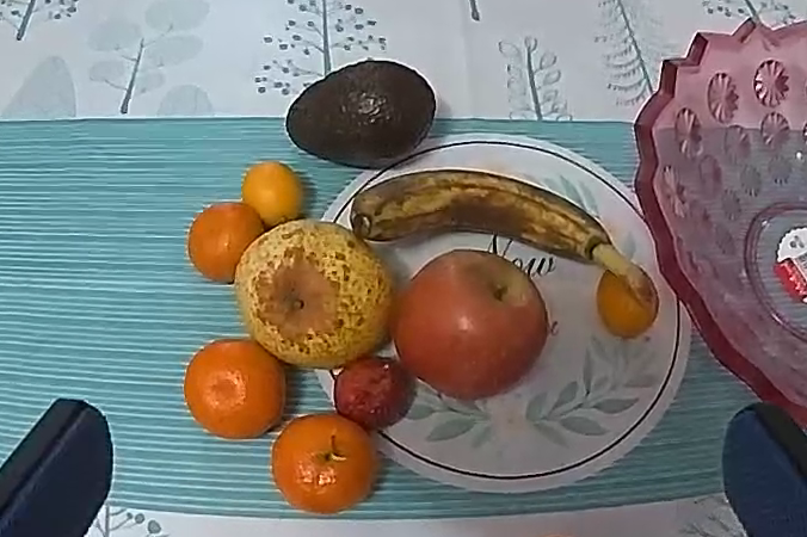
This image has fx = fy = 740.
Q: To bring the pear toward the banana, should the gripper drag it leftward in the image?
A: no
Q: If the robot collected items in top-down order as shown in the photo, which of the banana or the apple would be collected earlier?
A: the banana
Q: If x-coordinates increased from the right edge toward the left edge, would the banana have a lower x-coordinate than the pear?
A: yes
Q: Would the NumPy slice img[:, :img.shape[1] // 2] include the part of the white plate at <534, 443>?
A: no
